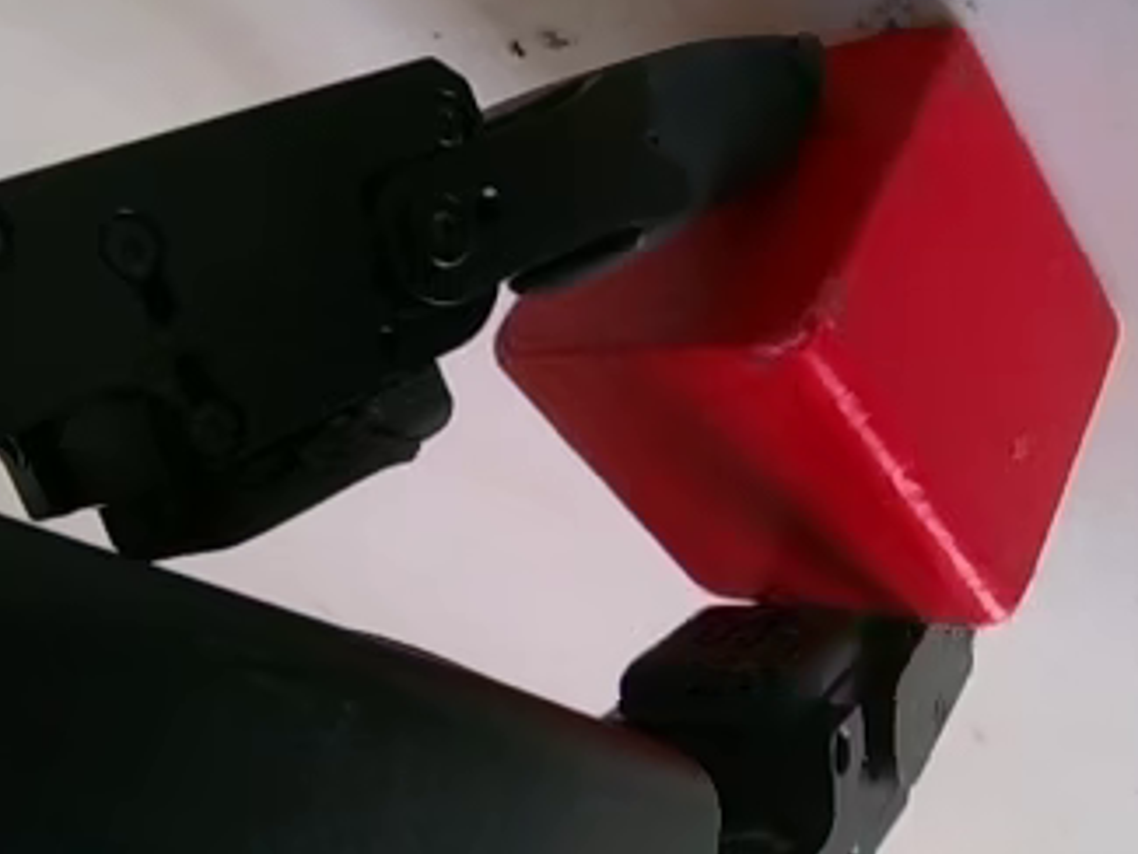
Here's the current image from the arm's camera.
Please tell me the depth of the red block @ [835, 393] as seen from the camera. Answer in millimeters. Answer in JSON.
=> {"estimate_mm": 126}
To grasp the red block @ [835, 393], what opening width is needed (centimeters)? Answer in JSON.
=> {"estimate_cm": 5.9}
